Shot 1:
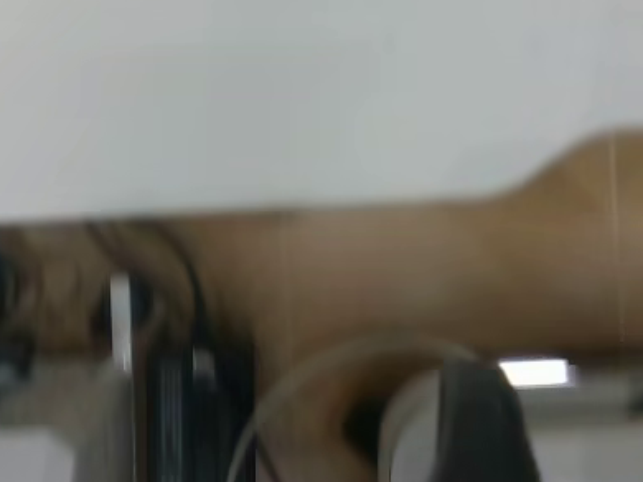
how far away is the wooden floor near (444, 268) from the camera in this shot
around 1.255 m
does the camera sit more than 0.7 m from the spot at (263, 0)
no
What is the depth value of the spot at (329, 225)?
around 1.244 m
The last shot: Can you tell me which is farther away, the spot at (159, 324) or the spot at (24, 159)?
the spot at (159, 324)
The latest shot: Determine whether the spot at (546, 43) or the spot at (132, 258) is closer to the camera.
the spot at (546, 43)
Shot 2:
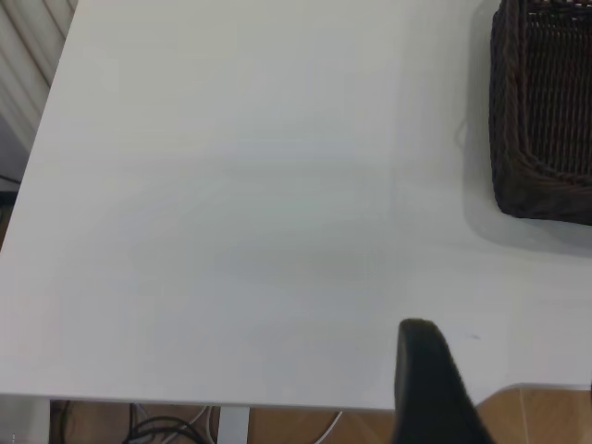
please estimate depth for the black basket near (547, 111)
around 0.568 m
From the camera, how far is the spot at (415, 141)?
around 0.561 m
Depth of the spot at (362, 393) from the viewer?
around 0.452 m
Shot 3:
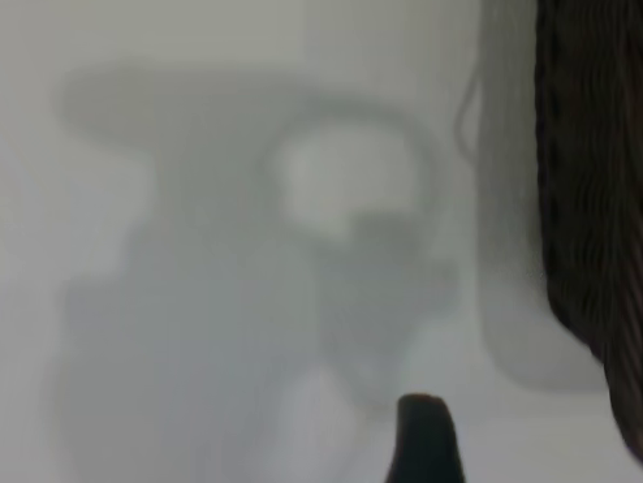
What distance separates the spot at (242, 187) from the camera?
around 0.324 m
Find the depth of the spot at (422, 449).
around 0.105 m
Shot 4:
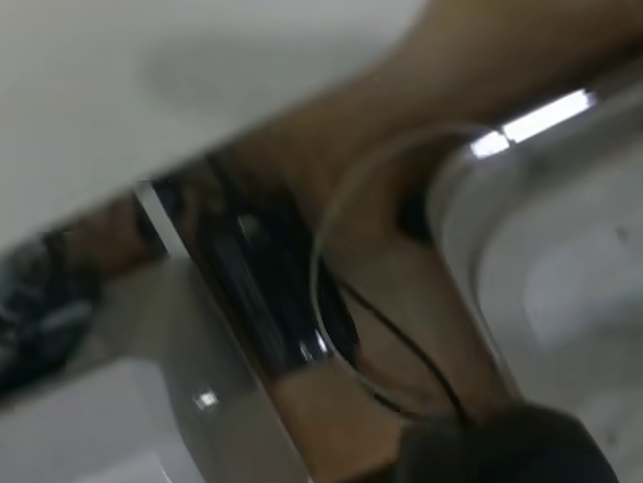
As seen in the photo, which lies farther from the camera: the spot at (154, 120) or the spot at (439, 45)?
the spot at (439, 45)
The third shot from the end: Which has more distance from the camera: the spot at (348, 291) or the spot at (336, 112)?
the spot at (336, 112)
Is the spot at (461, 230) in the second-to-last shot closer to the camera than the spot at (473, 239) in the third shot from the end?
yes
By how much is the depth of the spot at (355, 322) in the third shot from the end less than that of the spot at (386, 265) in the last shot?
0.772 m
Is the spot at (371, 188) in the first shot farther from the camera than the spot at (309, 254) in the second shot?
no
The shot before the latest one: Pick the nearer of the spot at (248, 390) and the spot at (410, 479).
the spot at (410, 479)
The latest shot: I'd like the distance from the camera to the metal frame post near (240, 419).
around 1.071 m
